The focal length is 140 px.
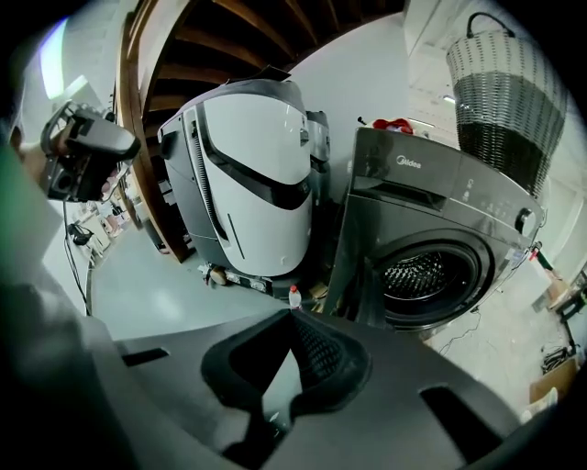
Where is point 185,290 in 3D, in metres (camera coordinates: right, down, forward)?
(-0.853, 0.403, 0.900)

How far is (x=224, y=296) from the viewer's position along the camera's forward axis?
87.3cm

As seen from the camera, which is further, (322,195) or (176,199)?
(322,195)

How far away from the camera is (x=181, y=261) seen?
3.696ft

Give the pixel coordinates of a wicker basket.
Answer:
(505, 93)

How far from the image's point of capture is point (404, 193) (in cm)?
21.7

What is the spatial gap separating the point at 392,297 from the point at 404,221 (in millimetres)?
402

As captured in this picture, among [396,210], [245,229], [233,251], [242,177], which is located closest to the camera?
[396,210]

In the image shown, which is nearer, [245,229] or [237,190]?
[237,190]

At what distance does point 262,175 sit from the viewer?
17.11 inches

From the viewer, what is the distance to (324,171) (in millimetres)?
1101

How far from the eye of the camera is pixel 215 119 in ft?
1.07

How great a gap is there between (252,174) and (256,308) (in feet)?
2.49

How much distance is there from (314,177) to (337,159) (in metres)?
0.64

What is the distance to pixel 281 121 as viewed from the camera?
36.5cm

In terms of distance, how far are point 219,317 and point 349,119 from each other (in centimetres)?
205.7

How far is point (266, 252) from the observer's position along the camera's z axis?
23.79 inches

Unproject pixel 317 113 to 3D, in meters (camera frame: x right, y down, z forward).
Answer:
(0.191, -0.992, 0.857)
